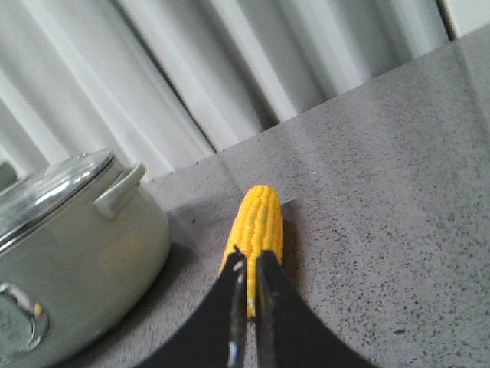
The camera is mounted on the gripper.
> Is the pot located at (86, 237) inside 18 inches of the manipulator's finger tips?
Yes.
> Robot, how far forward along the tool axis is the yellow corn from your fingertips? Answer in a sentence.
Along where the gripper points, the separation between its tips and the yellow corn is 7.3 inches.
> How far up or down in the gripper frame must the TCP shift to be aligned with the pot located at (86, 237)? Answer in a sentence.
The up/down move of the end effector in its own frame that lines it up with the pot located at (86, 237) is 4.1 inches down.
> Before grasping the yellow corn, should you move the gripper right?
Yes.
